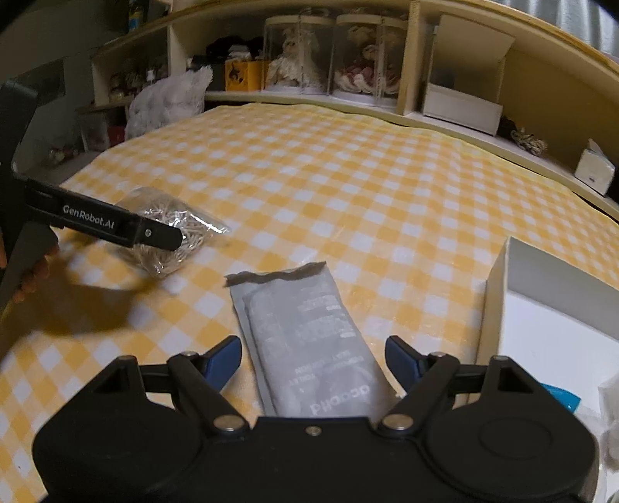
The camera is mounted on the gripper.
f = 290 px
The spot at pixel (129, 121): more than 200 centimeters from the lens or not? No.
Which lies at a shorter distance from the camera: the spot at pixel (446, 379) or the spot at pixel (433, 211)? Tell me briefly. The spot at pixel (446, 379), it seems.
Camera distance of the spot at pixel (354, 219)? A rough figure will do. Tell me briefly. It's 28 centimeters away.
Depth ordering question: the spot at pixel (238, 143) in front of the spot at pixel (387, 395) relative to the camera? No.
